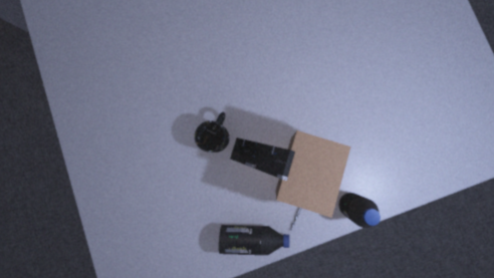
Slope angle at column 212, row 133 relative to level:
1°
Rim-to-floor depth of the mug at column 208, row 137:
6.9 cm
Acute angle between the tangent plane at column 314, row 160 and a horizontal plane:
0°
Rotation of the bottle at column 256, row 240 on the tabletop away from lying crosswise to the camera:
2°
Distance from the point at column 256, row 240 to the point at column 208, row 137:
26.8 cm
